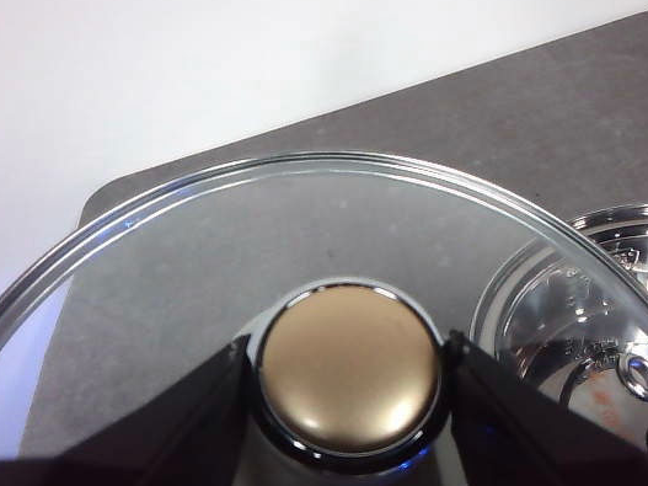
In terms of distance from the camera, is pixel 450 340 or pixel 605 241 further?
pixel 605 241

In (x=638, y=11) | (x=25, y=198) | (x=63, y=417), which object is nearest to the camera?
(x=63, y=417)

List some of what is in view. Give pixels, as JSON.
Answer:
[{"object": "glass lid", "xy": [193, 251]}]

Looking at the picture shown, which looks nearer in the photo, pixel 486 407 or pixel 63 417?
pixel 486 407

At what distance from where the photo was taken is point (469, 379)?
4.15 inches

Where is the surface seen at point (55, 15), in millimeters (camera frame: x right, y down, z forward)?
(-333, -283, 711)

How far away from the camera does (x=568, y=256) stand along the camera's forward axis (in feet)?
0.630

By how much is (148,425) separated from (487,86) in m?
0.788

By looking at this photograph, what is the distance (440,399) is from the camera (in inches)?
4.33

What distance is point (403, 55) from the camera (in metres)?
0.796

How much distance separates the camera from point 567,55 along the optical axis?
0.785 metres

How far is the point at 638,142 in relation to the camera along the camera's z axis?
622 millimetres

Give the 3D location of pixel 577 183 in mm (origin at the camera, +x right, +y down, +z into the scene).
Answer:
(280, -65, 606)

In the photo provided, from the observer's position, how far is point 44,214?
0.916m

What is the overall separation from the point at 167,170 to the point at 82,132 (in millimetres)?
127

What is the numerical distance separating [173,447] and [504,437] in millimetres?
52

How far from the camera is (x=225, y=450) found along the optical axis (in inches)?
4.20

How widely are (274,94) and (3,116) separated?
0.377m
